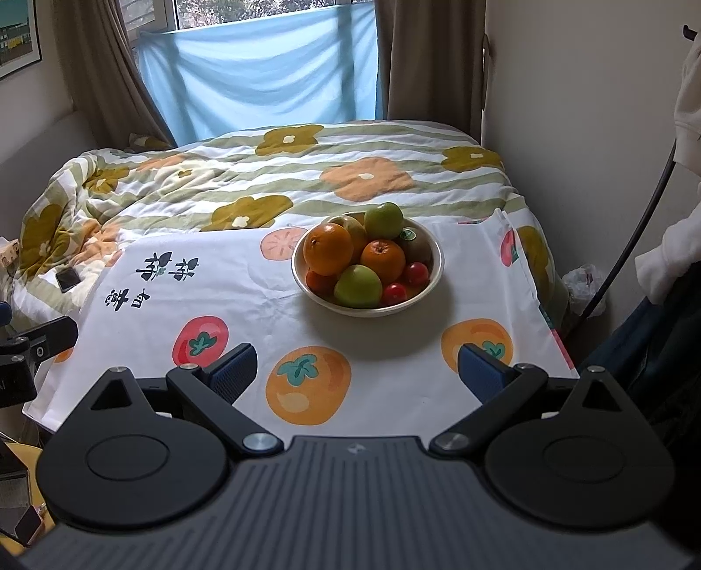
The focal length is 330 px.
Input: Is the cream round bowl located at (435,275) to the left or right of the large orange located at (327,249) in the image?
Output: Right
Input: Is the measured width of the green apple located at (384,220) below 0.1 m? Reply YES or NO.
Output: YES
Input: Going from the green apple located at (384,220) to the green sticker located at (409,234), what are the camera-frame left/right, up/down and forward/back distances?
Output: Right by 0.035 m, down by 0.017 m and forward by 0.013 m
